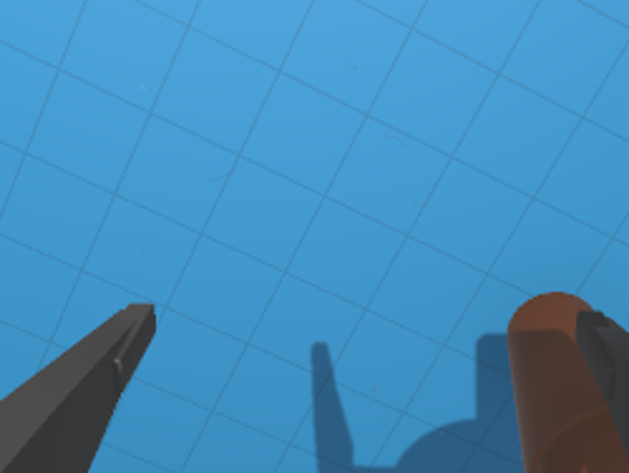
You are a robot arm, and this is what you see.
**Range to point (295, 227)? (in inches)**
14.2 inches.

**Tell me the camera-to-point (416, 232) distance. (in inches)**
The depth is 14.0 inches.

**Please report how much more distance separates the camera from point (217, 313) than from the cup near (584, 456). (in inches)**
Point (217, 313) sits 2.2 inches further back.

